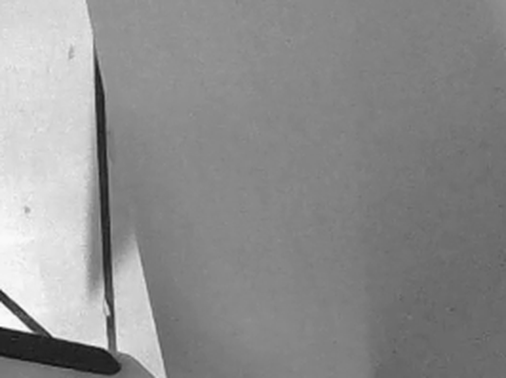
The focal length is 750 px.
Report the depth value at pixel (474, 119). 7.4 cm.
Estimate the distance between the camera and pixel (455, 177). 7.8 cm.
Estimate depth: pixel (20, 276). 20.0 cm.
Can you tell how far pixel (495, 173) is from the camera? 7.4 cm.
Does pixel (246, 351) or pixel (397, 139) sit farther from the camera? Pixel (246, 351).
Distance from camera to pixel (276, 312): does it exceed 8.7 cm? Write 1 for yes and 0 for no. 1
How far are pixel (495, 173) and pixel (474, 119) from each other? 0.6 cm.
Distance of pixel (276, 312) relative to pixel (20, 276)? 10.9 cm.
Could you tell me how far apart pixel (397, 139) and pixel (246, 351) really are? 5.0 cm.
